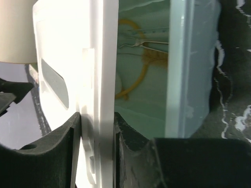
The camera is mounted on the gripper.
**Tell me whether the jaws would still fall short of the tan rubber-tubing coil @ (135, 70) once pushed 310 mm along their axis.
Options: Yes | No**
No

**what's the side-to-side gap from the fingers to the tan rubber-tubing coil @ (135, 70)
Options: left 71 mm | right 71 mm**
right 71 mm

